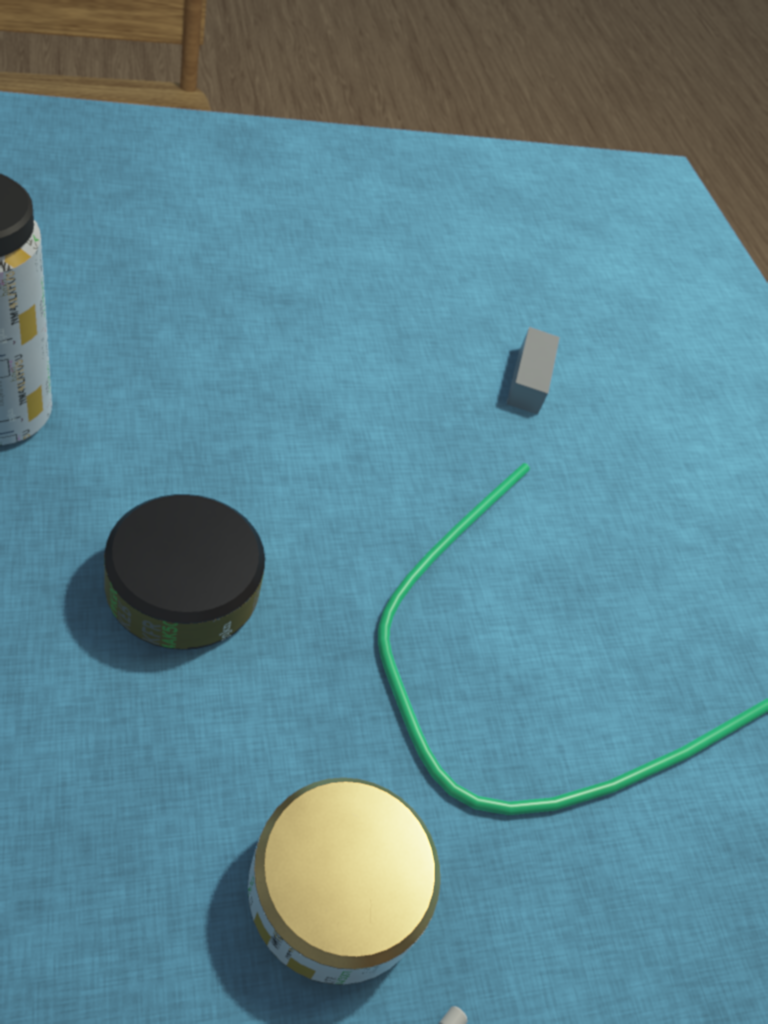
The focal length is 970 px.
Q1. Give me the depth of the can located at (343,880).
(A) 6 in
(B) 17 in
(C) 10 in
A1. B

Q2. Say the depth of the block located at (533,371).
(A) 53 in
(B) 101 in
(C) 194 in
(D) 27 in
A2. D

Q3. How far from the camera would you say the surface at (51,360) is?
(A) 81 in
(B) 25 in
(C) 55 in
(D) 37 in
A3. B

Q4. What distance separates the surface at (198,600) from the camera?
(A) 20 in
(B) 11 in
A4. A

